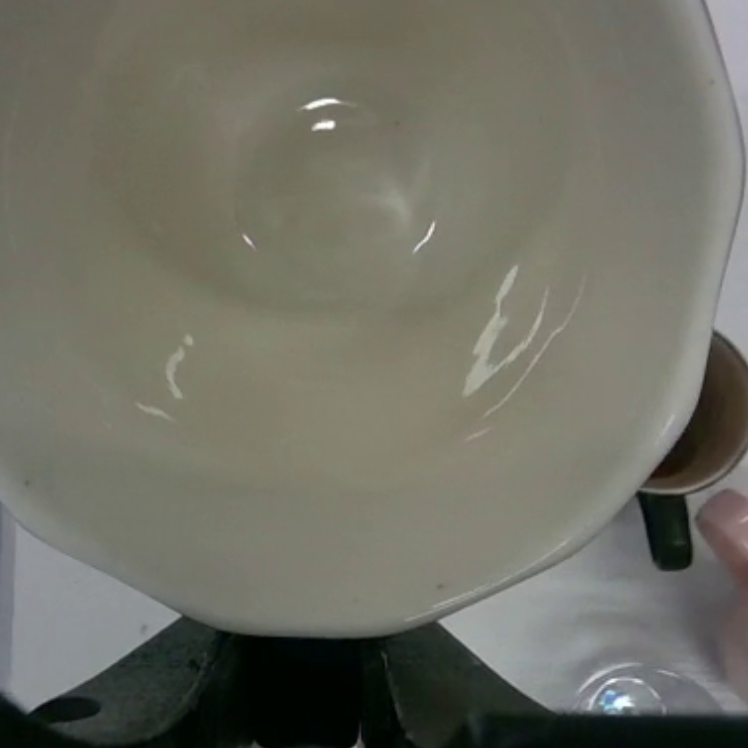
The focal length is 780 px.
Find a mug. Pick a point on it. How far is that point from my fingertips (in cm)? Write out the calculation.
Where the fingertips would meet: at (310, 590), depth ≈ 14.8 cm
Mug: at (713, 445), depth ≈ 30.4 cm
Ahead = object depth − fingertip depth = 30.4 − 14.8 = 15.6 cm
Right of the fingertips ≈ 15.0 cm
Down from the fingertips ≈ -3.1 cm
Total distance = √(ahead² + right² + down²) = √(15.6² + 15.0² + (-3.1)²) = 21.9 cm
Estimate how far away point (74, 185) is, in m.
0.094
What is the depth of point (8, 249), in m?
0.086
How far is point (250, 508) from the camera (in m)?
0.097
